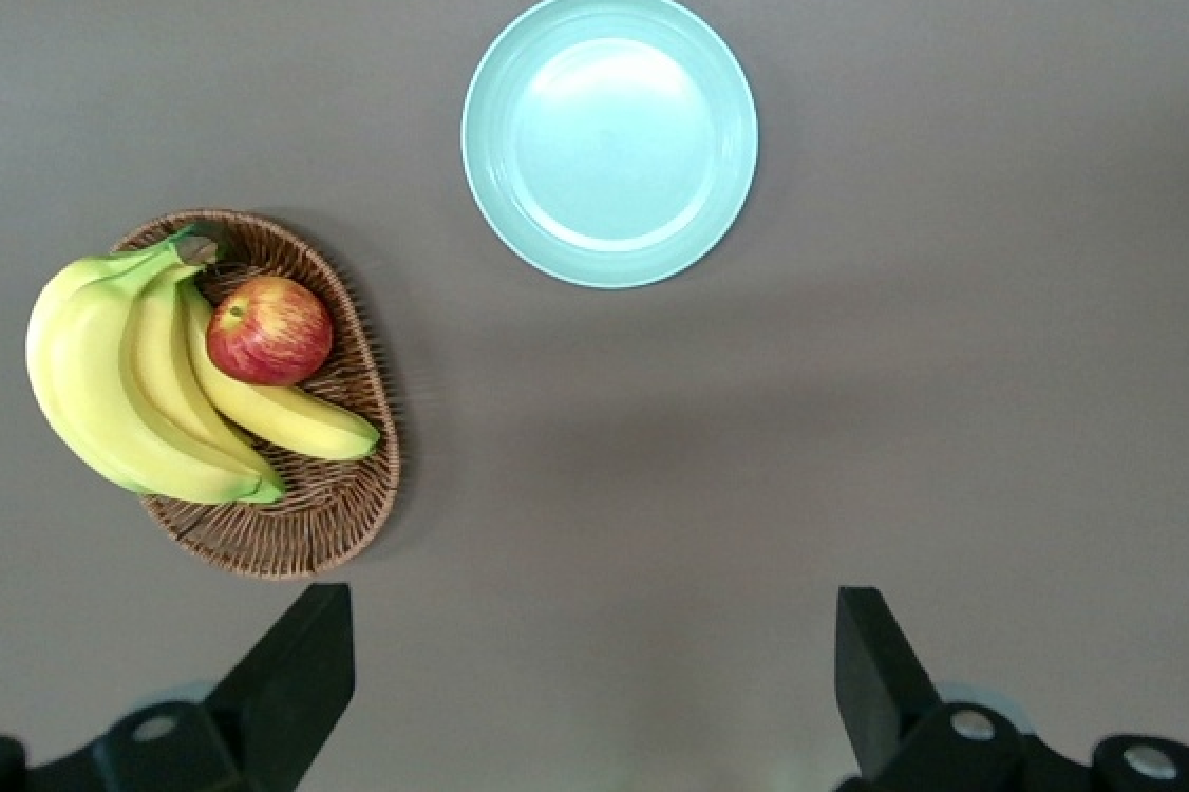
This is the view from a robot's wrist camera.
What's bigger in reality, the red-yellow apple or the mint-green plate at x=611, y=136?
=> the mint-green plate
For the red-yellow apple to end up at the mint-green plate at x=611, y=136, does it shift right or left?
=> right
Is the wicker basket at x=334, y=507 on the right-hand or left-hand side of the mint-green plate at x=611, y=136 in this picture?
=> left
